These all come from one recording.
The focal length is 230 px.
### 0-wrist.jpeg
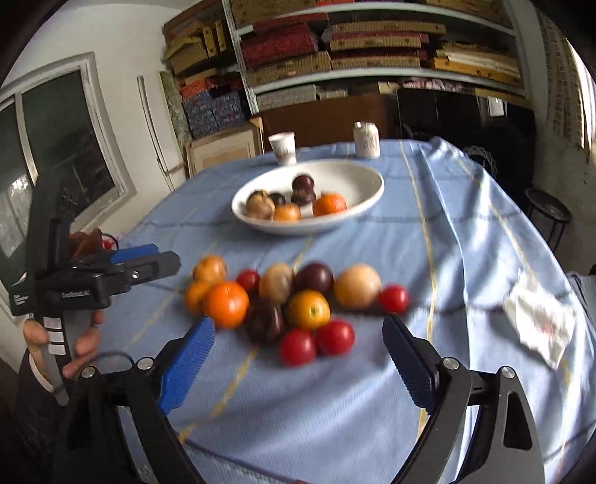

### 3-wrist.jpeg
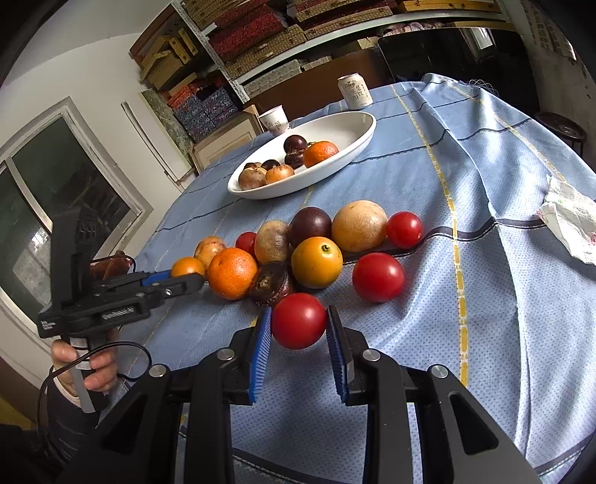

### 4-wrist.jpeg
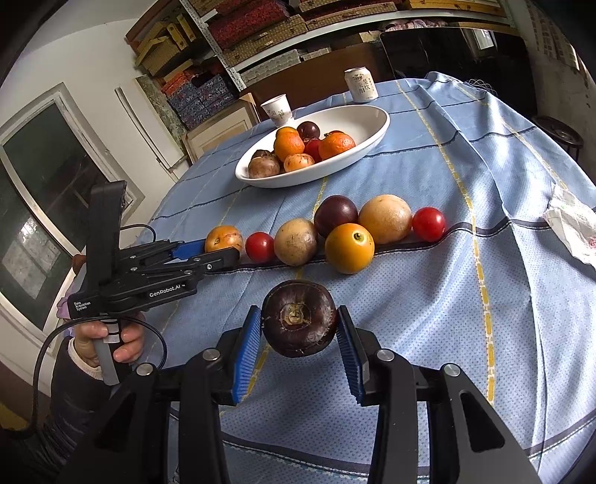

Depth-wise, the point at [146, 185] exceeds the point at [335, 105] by 0.740 meters.
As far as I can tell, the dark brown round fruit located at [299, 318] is 0.114 meters from the camera.
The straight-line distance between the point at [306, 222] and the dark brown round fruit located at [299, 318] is 0.103 meters.
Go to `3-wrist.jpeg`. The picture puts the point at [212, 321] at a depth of 0.201 meters.
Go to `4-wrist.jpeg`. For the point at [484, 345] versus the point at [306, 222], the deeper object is the point at [306, 222].
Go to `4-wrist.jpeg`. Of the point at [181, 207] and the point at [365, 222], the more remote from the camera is the point at [181, 207].
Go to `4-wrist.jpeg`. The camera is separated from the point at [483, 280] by 0.121 meters.
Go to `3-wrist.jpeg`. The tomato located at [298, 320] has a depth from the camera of 0.113 meters.
